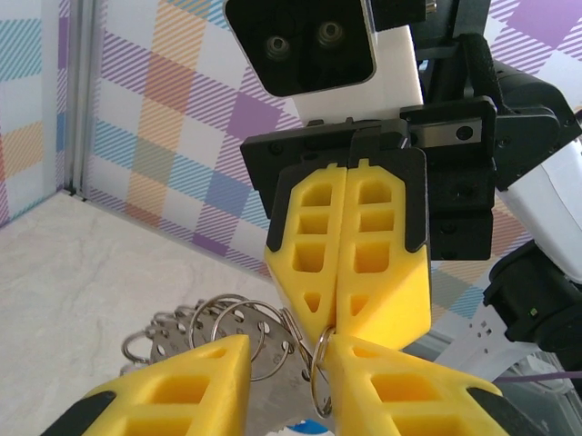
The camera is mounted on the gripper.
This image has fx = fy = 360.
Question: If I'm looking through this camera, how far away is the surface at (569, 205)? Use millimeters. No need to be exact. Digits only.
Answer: 269

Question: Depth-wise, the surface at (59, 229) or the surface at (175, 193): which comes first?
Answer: surface at (59, 229)

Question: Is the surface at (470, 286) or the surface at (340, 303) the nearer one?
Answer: surface at (340, 303)

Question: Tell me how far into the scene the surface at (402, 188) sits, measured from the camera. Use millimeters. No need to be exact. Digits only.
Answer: 113

